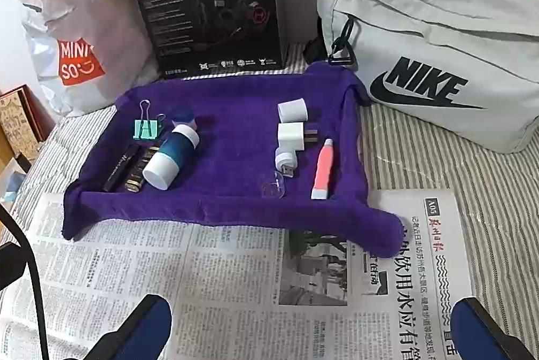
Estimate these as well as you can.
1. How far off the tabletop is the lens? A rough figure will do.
It's 278 mm up.
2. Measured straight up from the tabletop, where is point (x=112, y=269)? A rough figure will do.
It's 0 mm up.
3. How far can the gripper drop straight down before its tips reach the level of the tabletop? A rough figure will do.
The tips are 151 mm up.
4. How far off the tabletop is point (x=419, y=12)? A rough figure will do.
Its height is 134 mm.
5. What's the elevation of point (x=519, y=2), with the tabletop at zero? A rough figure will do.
Its height is 178 mm.
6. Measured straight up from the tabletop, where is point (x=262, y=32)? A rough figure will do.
It's 70 mm up.
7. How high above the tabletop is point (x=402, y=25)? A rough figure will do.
It's 120 mm up.
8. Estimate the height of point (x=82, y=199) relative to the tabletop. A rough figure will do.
It's 34 mm up.
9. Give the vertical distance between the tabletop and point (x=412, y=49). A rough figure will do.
Its height is 102 mm.
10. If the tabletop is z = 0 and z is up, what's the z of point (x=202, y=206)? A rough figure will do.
Its height is 33 mm.
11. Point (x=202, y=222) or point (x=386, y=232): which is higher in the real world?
Point (x=386, y=232) is higher.
